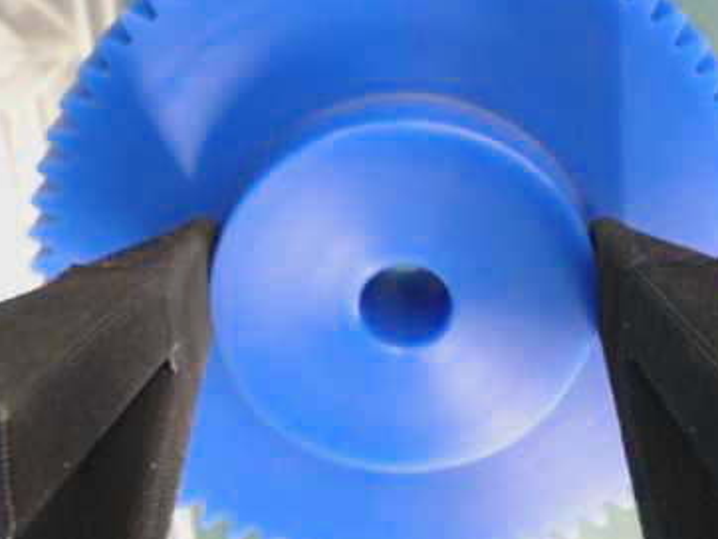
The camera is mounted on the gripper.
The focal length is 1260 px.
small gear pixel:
(421, 123)
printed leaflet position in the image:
not found
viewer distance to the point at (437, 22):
157 mm
